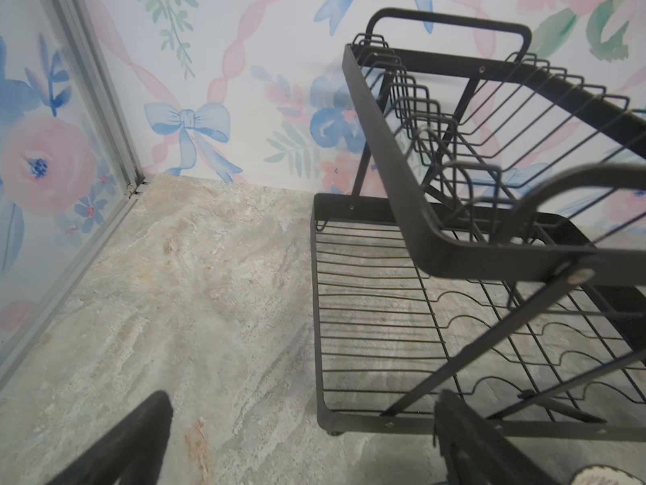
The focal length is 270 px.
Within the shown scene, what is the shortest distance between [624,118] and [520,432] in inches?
10.00

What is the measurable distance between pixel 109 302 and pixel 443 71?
0.46 m

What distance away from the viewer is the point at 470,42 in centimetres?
39.2

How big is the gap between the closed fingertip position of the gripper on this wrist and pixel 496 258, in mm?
84

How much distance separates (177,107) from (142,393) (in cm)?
39.4

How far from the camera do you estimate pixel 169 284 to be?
34.3cm

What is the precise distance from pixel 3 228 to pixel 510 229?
483mm

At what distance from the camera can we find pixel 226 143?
0.47 metres

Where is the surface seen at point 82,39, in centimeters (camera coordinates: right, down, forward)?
(-33.2, -26.2, 35.6)

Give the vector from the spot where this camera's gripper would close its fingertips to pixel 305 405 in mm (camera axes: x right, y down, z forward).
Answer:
(-11, 106, 185)

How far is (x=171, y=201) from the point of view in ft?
1.46

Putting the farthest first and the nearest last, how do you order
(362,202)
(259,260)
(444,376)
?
(362,202), (259,260), (444,376)

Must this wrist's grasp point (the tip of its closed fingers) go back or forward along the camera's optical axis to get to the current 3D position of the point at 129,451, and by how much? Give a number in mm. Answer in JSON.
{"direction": "back", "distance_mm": 26}

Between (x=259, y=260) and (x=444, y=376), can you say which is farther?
(x=259, y=260)

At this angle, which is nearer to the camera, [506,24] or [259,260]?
[506,24]

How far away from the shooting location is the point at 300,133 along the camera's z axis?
0.46 m

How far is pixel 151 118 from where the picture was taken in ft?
1.45

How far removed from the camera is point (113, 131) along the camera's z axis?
16.92 inches

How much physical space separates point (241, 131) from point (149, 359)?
35.0cm

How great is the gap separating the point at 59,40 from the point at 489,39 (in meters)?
0.58

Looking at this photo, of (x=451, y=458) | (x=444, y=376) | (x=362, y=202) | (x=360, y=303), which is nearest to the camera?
(x=451, y=458)

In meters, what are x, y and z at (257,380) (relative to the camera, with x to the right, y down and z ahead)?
(-0.072, 0.140, 0.286)

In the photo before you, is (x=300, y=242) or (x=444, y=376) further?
(x=300, y=242)

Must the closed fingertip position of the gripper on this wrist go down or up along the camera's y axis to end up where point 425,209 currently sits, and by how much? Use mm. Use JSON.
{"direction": "up", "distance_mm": 64}

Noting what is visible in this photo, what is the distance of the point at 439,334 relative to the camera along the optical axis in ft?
1.12

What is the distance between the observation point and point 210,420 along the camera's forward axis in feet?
0.83

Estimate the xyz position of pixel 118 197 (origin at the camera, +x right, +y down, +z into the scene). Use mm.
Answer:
(-381, -78, 479)
